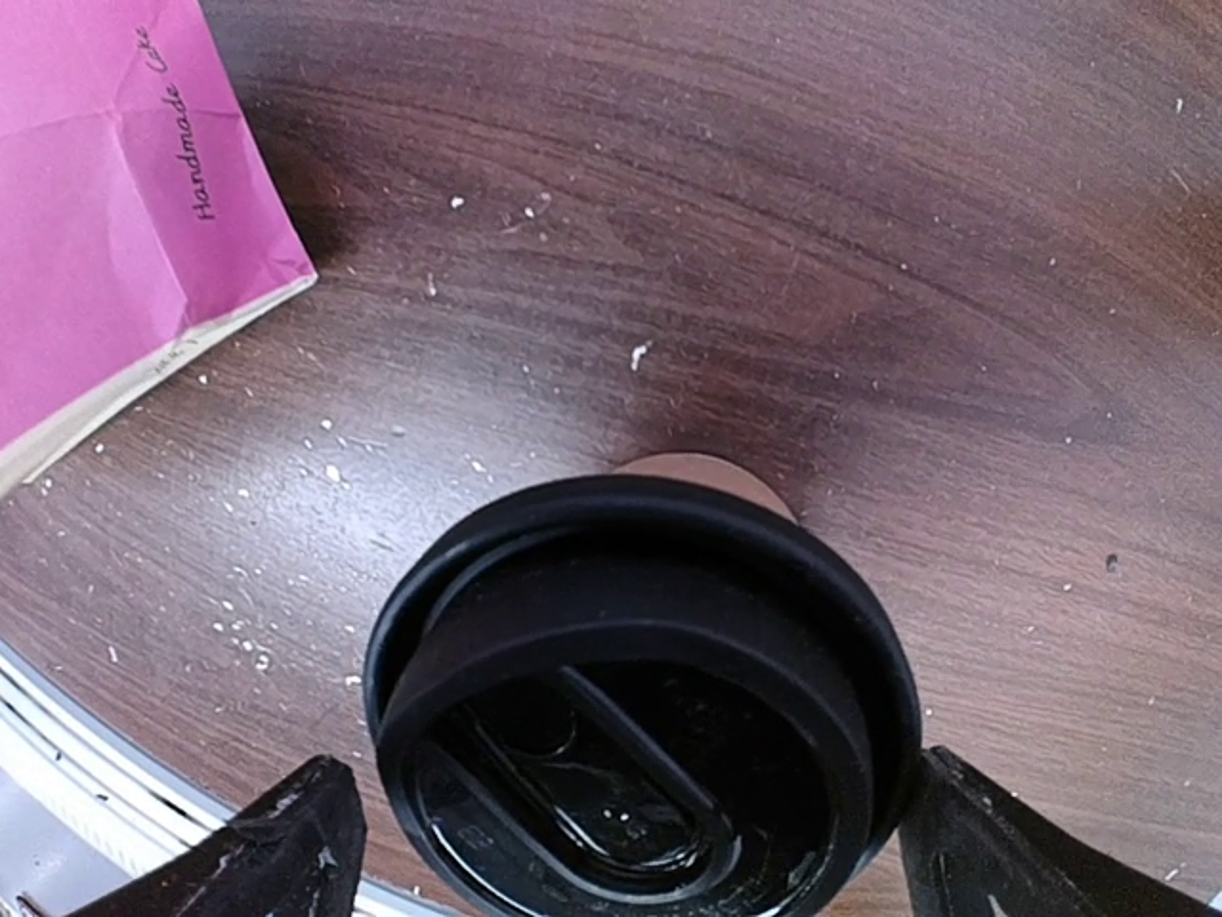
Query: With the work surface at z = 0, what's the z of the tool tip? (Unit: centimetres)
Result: 9.4
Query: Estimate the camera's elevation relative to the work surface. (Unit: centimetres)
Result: 17.2
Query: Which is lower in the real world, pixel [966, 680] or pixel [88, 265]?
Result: pixel [966, 680]
